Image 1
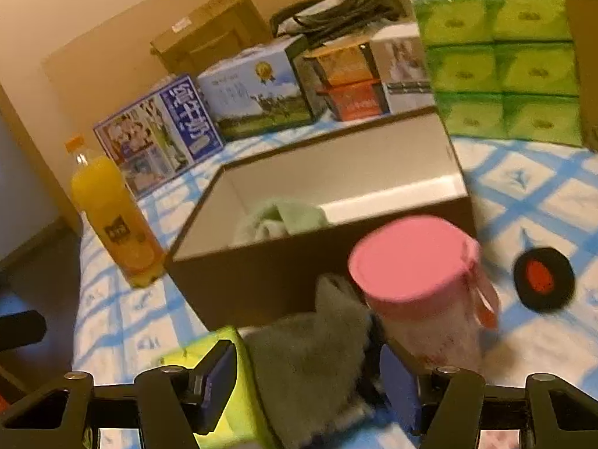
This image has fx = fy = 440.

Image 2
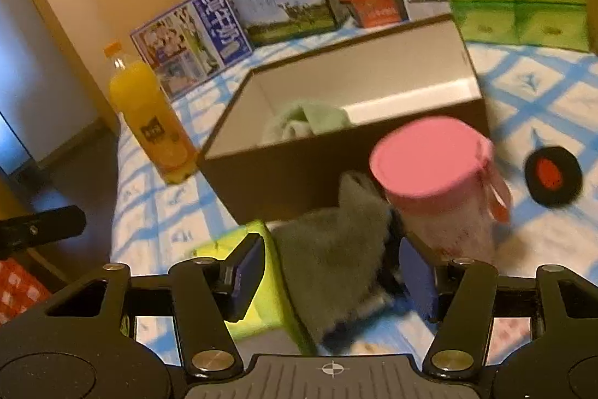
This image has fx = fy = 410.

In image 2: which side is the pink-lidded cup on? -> right
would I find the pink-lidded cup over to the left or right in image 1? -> right
